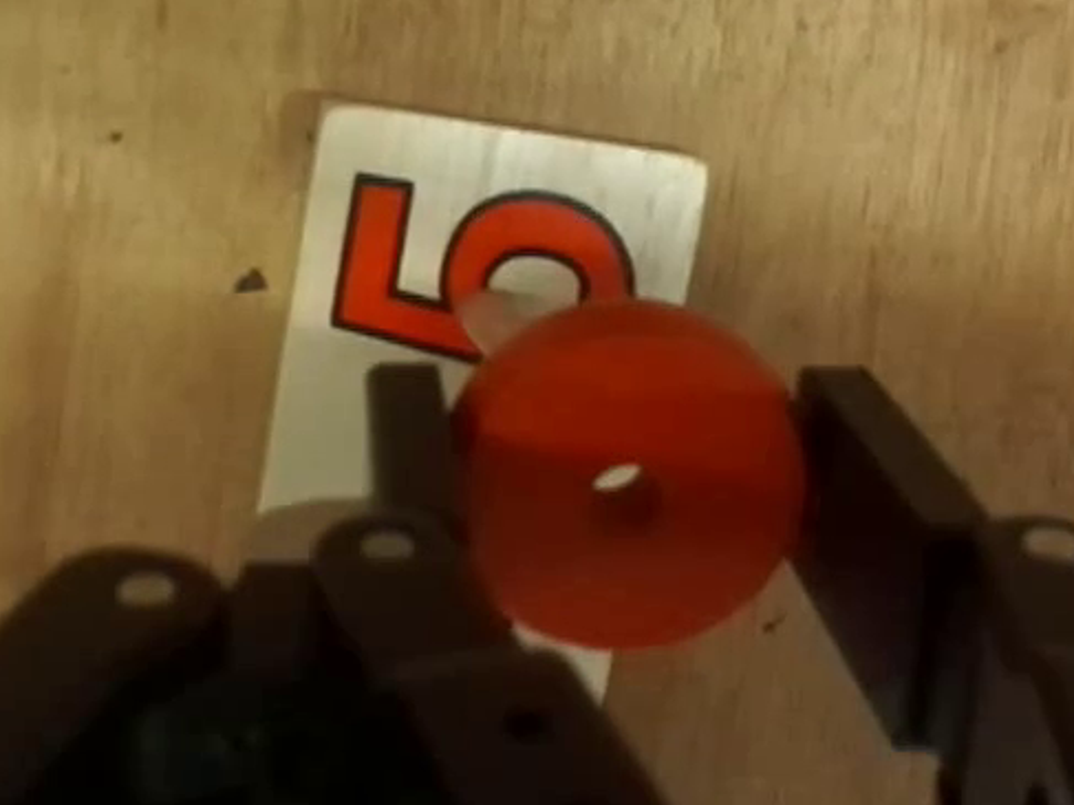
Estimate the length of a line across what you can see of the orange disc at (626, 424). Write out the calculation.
True size ≈ 3.5 cm
Edges: (612, 300), (651, 644)
Size in the image = √((651 − 612)² + (644 − 300)²) = 346 px
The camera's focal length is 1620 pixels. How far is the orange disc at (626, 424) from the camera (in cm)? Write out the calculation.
Depth = focal length × true size ÷ size in the image = 1620 × 3.5 ÷ 346 = 16.4 cm
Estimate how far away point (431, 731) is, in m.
0.10
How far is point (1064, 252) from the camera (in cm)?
23.6
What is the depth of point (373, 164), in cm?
22.6
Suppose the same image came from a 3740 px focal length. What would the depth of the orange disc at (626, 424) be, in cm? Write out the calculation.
Depth = focal length × true size ÷ size in the image = 3740 × 3.5 ÷ 346 = 37.8 cm
